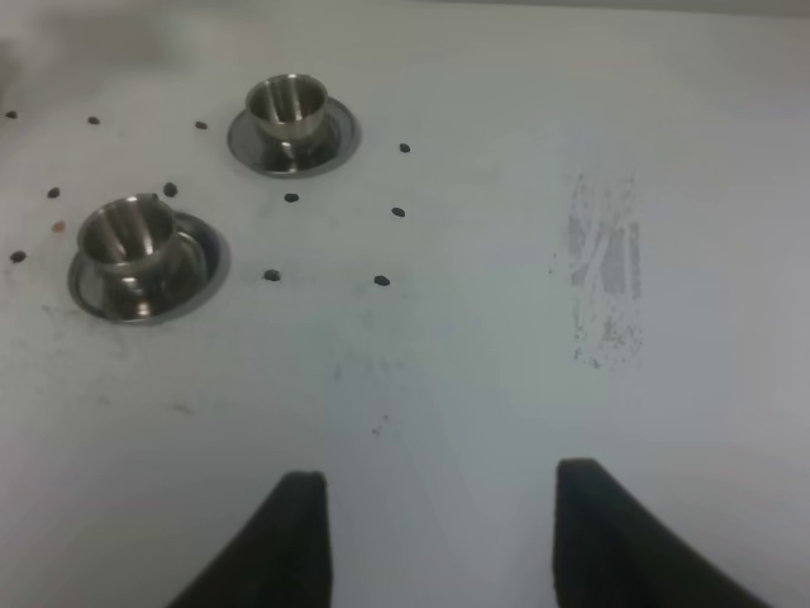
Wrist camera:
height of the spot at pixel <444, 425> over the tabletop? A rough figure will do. 0 in
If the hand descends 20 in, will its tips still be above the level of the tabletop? no
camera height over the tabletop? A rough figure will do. 14 in
